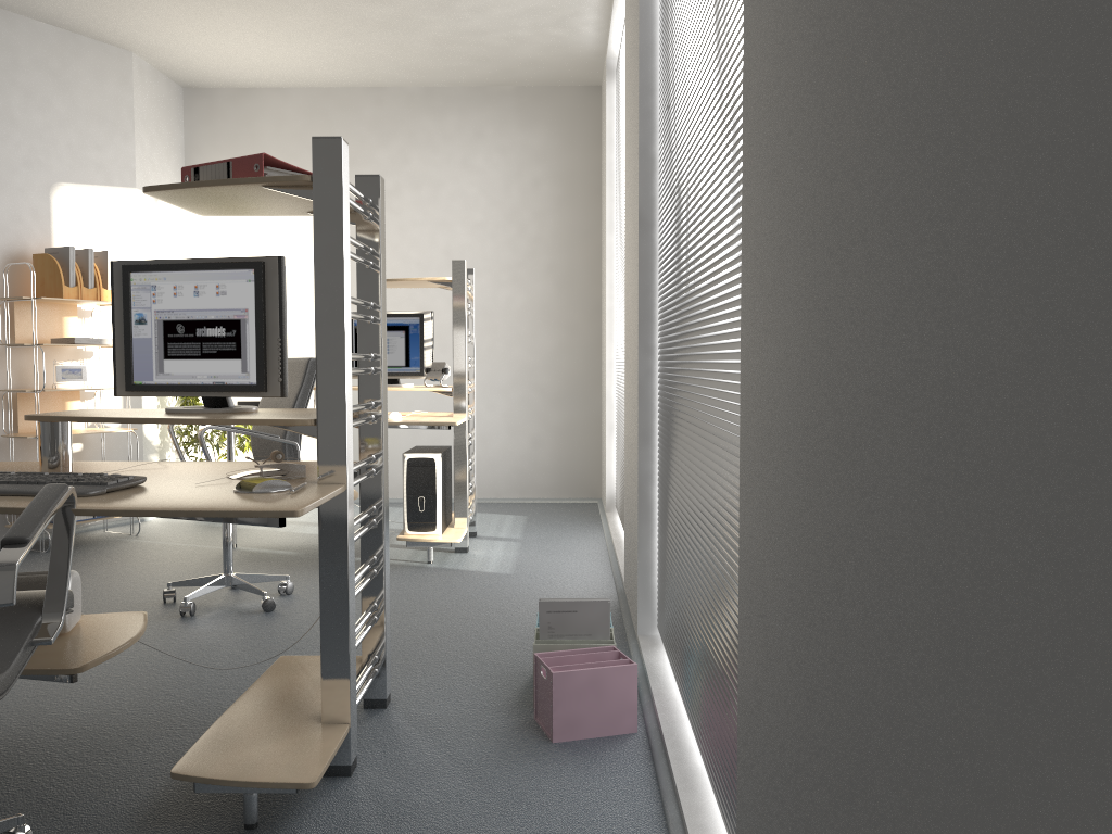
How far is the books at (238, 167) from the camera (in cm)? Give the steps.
Opposite edges: (181, 178), (309, 171)
Actual size ≈ 34.4 cm
Apparent size = √((309 - 181)² + (178 - 171)²) = 128 px
Focal length ≈ 960 px
Distance = focal length · actual size / apparent size = 960 · 34.4 / 128 = 258.0 cm
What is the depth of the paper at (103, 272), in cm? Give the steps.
Opposite edges: (101, 251), (104, 289)
Actual size ≈ 22.4 cm
Apparent size = √((104 - 101)² + (289 - 251)²) = 38 px
Distance = focal length · actual size / apparent size = 960 · 22.4 / 38 = 565.9 cm
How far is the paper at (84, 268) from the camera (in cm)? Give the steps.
Opposite edges: (84, 248), (87, 288)
Actual size ≈ 23.2 cm
Apparent size = √((87 - 84)² + (288 - 248)²) = 40 px
Distance = focal length · actual size / apparent size = 960 · 23.2 / 40 = 556.8 cm
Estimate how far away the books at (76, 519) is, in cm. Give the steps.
Opposite edges: (51, 519), (107, 520)
Actual size ≈ 32.1 cm
Apparent size = √((107 - 51)² + (520 - 519)²) = 56 px
Distance = focal length · actual size / apparent size = 960 · 32.1 / 56 = 550.3 cm
